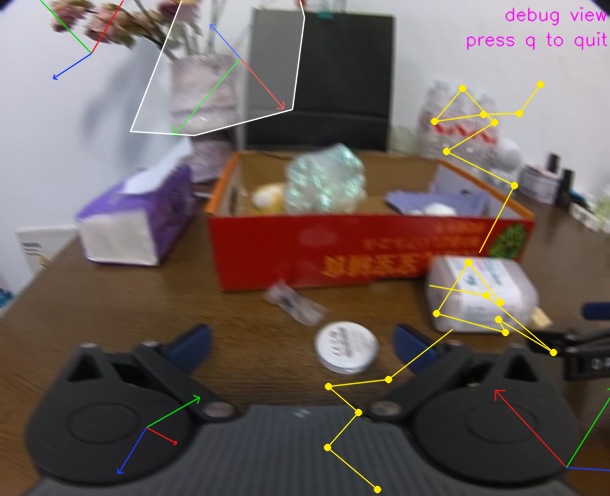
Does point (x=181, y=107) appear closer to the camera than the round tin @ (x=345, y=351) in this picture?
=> no
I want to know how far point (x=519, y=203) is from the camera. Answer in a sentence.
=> The depth is 0.504 meters.
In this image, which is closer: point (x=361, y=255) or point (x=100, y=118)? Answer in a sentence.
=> Point (x=361, y=255) is the nearer one.
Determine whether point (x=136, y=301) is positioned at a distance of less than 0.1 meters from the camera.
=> no
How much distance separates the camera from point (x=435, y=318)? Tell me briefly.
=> About 0.199 meters.
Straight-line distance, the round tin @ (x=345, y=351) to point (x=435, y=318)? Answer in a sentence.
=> They're about 0.080 meters apart.
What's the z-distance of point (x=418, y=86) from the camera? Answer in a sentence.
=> It's 0.503 meters away.
